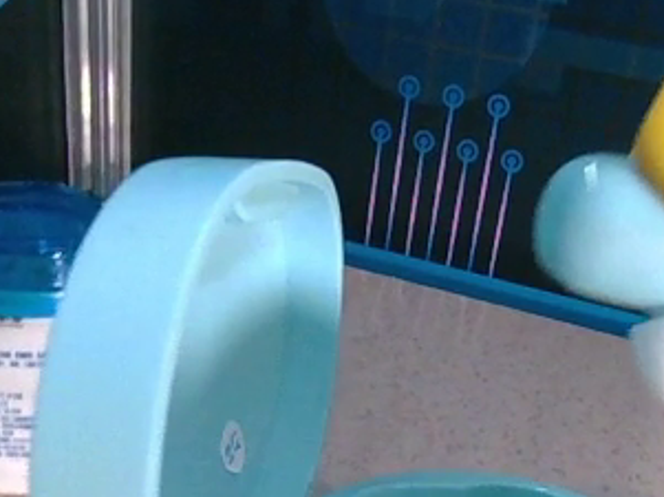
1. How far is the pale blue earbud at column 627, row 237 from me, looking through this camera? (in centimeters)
7.6 cm
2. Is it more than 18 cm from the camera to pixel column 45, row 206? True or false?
True
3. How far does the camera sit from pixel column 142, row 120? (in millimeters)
804 mm
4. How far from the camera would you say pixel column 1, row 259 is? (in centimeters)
34.2 cm
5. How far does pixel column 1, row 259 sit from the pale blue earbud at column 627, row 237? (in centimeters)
30.4 cm
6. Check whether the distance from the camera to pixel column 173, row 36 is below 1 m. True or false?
True
